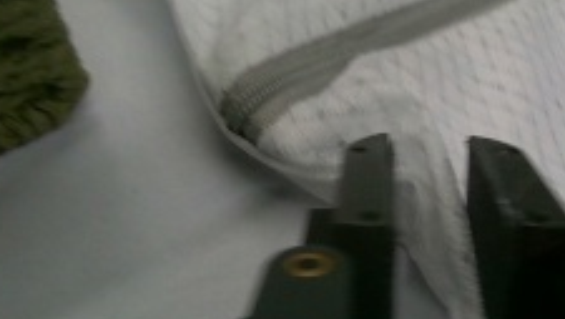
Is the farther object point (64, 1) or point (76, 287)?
point (64, 1)

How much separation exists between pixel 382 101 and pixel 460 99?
0.93 inches

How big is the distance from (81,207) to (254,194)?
1.38 inches

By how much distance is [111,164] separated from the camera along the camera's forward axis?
119 millimetres

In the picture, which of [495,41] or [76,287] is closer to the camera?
[76,287]

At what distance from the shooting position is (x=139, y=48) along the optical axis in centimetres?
13.6

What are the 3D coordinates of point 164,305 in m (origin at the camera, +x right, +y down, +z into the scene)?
(-0.021, 0.027, 0.104)

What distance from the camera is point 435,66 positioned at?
12.7 cm

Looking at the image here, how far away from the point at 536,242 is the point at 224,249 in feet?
0.202

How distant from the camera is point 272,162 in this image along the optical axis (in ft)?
0.339

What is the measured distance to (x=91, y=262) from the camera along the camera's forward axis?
0.355 ft

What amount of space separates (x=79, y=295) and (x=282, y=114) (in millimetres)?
49

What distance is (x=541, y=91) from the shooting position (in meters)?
0.129

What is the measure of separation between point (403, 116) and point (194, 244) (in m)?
0.048

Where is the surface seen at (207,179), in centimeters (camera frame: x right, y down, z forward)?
(-1.5, 0.4, 11.9)

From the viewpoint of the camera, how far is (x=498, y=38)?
0.450 feet

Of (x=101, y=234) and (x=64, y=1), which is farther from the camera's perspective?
(x=64, y=1)

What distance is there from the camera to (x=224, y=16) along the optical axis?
124mm

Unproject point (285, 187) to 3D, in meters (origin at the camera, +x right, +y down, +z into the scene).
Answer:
(0.001, 0.005, 0.104)

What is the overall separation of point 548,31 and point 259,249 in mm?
102

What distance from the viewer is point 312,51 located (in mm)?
125
